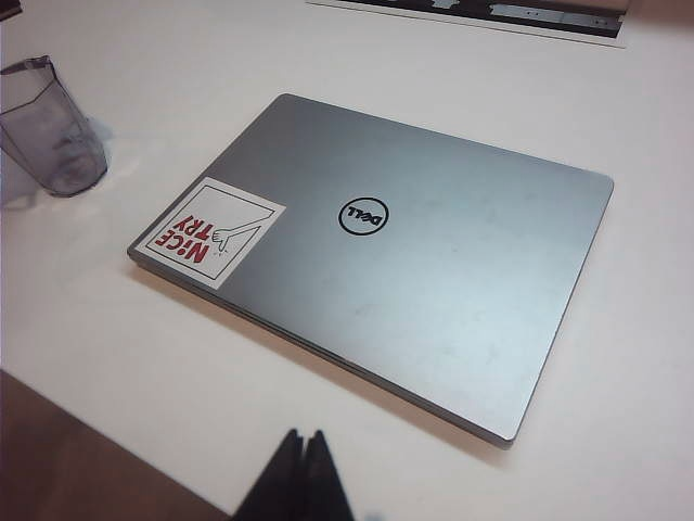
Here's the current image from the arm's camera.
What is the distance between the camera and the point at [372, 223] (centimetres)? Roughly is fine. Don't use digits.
Thirty-nine centimetres.

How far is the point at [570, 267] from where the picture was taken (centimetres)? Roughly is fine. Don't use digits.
Thirty-four centimetres.

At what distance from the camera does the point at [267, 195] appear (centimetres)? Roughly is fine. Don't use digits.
Forty-two centimetres.

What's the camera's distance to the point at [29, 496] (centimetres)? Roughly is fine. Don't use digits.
Thirty-one centimetres.

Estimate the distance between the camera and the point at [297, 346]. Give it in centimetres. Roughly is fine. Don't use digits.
Thirty-five centimetres.

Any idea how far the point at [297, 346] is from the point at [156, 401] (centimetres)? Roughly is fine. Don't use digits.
Ten centimetres.

